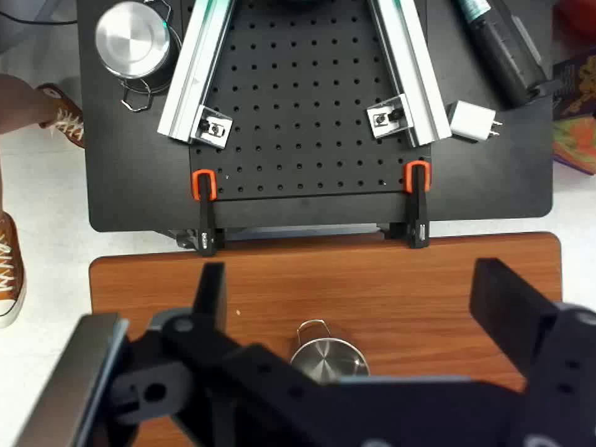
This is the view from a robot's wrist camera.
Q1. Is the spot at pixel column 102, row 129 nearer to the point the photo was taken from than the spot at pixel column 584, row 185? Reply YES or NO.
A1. YES.

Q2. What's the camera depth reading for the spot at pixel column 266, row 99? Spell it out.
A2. Fifty-eight centimetres.

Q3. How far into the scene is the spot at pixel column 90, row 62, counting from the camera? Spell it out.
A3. Fifty-eight centimetres.

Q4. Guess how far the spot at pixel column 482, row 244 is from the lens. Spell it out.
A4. Fifty-nine centimetres.

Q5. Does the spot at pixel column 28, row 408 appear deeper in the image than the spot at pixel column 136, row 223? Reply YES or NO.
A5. YES.

